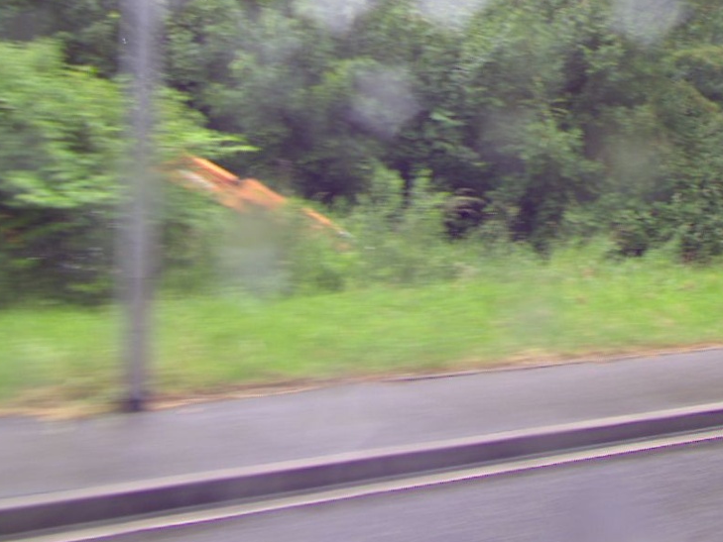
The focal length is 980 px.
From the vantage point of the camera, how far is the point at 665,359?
8.01 meters

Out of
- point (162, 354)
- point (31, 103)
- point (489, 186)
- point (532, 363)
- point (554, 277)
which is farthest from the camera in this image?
point (489, 186)

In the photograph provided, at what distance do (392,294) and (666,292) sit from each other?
118 inches

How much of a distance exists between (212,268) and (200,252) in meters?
0.27

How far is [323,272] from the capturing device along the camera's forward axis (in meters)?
11.4

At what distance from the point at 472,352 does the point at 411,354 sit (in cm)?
54

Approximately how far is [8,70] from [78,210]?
1.61 metres

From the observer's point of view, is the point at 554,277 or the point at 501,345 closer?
the point at 501,345

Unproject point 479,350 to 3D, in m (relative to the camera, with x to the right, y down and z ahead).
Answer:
(0.91, 0.58, 7.61)

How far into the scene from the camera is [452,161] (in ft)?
57.0

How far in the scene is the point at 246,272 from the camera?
10.8 m

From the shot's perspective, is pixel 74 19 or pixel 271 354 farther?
pixel 74 19

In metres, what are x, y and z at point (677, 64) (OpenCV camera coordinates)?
(6.65, -4.17, 20.15)

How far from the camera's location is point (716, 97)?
2000cm

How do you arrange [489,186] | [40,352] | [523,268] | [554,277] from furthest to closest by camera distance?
[489,186], [523,268], [554,277], [40,352]

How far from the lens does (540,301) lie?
30.1ft

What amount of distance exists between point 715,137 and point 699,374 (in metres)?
13.5

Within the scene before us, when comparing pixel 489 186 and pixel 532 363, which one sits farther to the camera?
pixel 489 186

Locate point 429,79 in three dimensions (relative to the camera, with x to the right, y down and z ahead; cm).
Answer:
(124, -332, 1742)

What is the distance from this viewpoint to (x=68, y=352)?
6.18 metres

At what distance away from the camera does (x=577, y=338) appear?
320 inches

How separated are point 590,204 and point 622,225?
2.38ft

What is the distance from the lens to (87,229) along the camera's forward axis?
33.9ft
